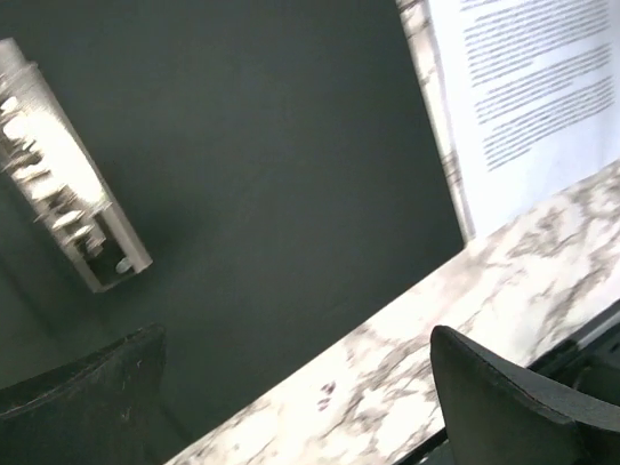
how far away is the printed page from the camera in this shot
(1) 22.2 centimeters
(2) 33.5 centimeters
2
Which side would I find the printed page on relative to my fingers, left or right?
(1) left
(2) right
2
